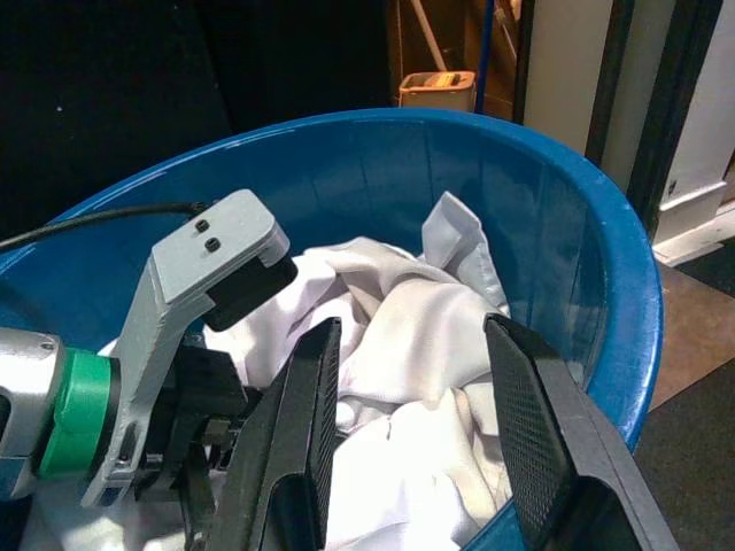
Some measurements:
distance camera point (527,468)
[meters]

0.082 m or so.

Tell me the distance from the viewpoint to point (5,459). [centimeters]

About 15.2 cm.

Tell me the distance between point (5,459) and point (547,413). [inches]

They're about 6.8 in apart.

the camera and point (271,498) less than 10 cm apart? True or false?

True.

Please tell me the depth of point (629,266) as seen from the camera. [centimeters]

I'd say 15.4 cm.

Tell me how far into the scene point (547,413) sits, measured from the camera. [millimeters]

About 76 mm.

